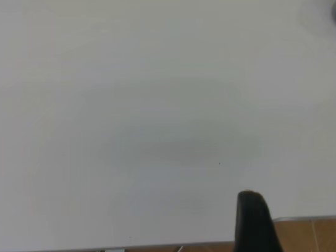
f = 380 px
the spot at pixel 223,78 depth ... 51.1 cm
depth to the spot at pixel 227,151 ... 46.7 cm
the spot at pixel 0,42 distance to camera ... 53.8 cm
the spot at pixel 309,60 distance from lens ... 52.3 cm
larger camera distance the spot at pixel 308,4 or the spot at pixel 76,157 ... the spot at pixel 308,4
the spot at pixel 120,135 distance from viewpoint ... 47.7 cm
